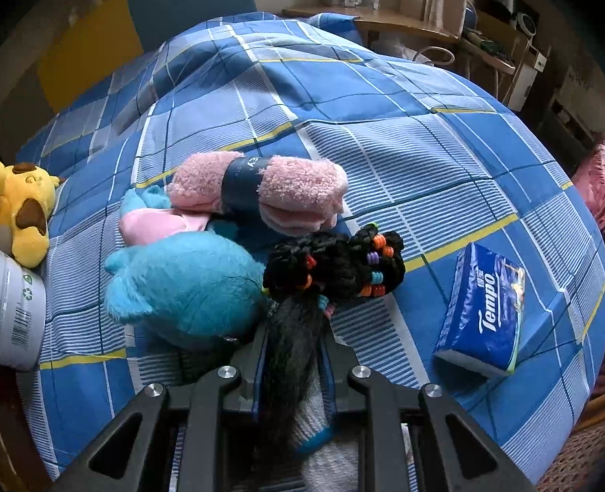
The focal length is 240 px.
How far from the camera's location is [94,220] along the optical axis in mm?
184

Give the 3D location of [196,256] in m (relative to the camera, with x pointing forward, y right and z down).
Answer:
(0.091, -0.043, 0.004)

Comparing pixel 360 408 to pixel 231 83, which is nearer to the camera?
pixel 360 408

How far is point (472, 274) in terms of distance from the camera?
4.58 inches

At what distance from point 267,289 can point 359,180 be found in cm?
11.9

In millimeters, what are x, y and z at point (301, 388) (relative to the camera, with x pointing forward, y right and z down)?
(80, 0, 53)

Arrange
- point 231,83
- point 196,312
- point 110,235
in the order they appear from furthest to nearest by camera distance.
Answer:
point 231,83, point 110,235, point 196,312

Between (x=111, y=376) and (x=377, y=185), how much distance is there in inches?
9.94

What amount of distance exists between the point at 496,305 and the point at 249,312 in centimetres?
13.6

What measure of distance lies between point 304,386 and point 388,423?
39 millimetres

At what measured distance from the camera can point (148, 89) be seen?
0.975 feet

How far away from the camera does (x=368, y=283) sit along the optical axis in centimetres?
11.6

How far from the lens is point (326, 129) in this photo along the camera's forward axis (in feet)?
0.65

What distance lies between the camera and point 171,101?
277 millimetres

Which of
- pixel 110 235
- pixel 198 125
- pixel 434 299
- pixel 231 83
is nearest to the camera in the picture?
pixel 434 299

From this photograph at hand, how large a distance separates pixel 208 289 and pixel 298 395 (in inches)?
2.18

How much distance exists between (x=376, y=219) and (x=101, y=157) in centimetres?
36.1

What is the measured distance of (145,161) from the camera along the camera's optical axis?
0.696 ft

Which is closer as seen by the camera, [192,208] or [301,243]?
[301,243]

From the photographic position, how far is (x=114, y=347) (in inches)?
4.99

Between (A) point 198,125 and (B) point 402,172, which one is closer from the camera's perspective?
(B) point 402,172

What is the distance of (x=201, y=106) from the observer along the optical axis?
25.3 centimetres

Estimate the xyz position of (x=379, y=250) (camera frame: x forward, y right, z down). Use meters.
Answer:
(0.119, 0.039, 0.002)
